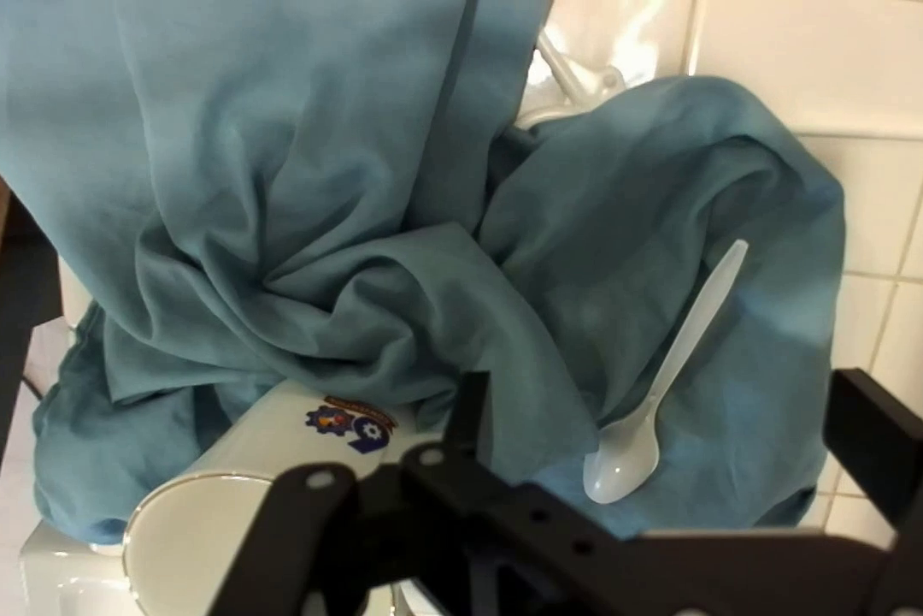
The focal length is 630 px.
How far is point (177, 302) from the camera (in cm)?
24.1
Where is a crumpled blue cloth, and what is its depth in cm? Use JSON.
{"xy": [320, 153], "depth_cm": 21.8}
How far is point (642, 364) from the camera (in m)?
0.27
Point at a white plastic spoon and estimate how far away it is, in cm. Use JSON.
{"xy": [673, 363], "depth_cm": 26.9}
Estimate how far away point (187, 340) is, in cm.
24.7
